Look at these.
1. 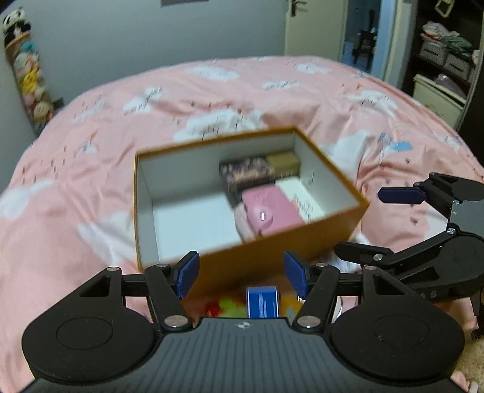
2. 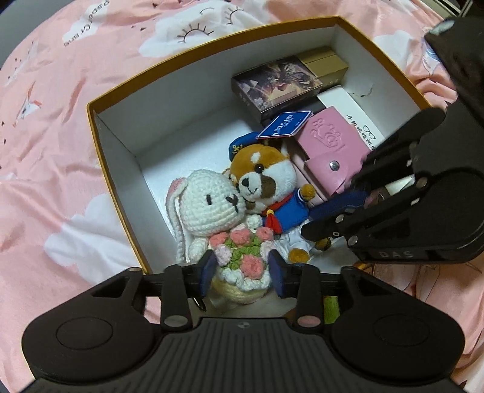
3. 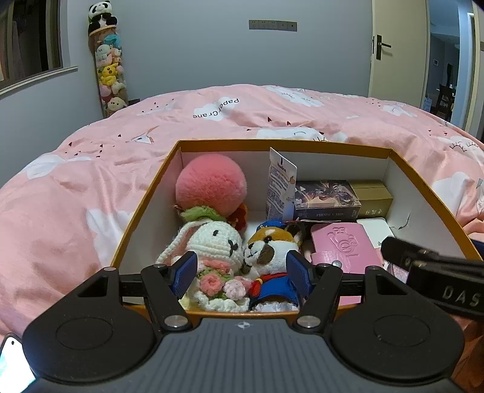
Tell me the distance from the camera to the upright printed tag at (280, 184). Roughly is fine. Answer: 25 cm.
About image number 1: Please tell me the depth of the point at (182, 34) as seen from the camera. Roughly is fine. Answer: 155 cm.
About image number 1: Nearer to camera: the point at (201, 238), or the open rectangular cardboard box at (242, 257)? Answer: The open rectangular cardboard box at (242, 257).
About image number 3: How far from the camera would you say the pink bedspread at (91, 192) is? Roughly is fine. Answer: 29 cm.
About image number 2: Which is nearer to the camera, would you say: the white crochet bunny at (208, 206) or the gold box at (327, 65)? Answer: The white crochet bunny.
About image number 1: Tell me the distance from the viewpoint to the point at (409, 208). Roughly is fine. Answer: 29 cm.
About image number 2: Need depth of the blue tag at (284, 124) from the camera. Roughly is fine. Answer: 21 cm.
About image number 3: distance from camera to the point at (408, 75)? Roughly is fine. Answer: 160 cm.
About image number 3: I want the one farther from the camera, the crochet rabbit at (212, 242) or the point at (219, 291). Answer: The crochet rabbit at (212, 242).
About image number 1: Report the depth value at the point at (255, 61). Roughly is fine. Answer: 116 cm.
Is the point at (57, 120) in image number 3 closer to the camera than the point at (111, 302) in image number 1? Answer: No.
